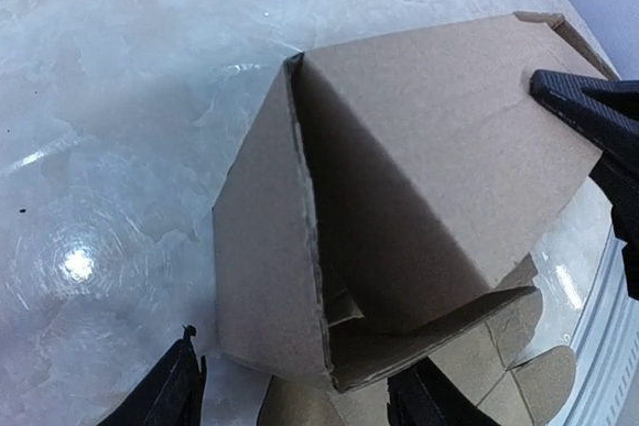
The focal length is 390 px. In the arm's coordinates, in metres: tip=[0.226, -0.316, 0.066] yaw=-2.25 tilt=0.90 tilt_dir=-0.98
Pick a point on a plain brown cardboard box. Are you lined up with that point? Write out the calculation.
Plain brown cardboard box: at (400, 166)
Going straight down, the gripper lands at: (292, 354)
Gap right in the picture ≈ 0.004 m
Gap up in the picture ≈ 0.035 m
Picture right, in the arm's axes = (cos(yaw), sin(yaw)) = (cos(-2.25), sin(-2.25)) = (-0.628, -0.778)
Picture up, in the arm's axes = (-sin(yaw), cos(yaw)) = (0.778, -0.628)
Move = gap right × picture right + gap up × picture up = 0.004 × (-0.628, -0.778) + 0.035 × (0.778, -0.628) = (0.025, -0.025) m
Goal = tip + move = (0.226, -0.316) + (0.025, -0.025) = (0.251, -0.341) m
Length of the move = √(0.025² + (-0.025)²) = 0.035 m
Lined up (within 0.02 m)? 0.035 ≥ 0.02, so no
